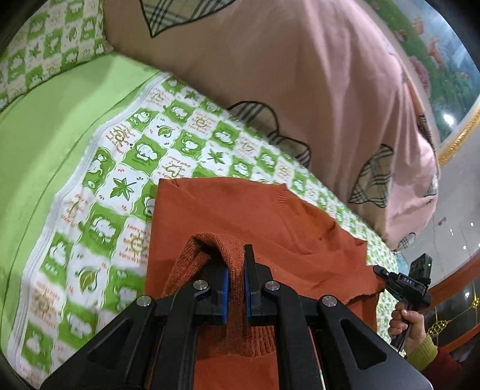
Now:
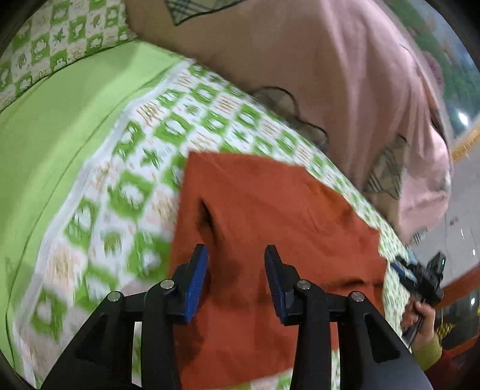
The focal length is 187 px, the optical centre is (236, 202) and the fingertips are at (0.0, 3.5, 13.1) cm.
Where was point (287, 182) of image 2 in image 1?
[265, 202]
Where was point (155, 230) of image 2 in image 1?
[128, 264]
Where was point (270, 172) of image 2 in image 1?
[246, 193]
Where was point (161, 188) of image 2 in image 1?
[132, 220]
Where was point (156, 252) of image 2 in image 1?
[130, 286]
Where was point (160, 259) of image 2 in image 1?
[135, 293]
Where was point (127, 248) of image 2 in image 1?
[102, 283]
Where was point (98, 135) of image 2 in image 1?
[70, 162]
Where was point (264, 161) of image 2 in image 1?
[240, 182]
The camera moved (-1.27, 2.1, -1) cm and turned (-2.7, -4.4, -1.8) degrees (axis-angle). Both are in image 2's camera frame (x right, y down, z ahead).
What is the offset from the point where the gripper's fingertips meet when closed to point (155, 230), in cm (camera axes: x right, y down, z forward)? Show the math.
In image 1: (128, 264)
Lens distortion: too large to triangulate
Depth by eye: about 16.5 cm
Right of the camera: about -7.7 cm
Down from the camera: about 2.7 cm
From the fingertips = (right, down, depth) - fingertips = (-7.7, 2.7, 16.5) - (0.0, 3.5, 13.1) = (-7.7, -0.8, 3.4) cm
Would closing now pinch that exact spot? no
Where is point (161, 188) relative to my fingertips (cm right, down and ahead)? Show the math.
In image 1: (132, 220)
Lens distortion: too large to triangulate
Depth by eye: about 18.0 cm
Right of the camera: about -7.6 cm
Down from the camera: about -1.4 cm
From the fingertips = (right, down, depth) - fingertips = (-7.6, -1.4, 18.0) - (0.0, 3.5, 13.1) = (-7.6, -4.9, 4.9) cm
Would closing now pinch that exact spot? no
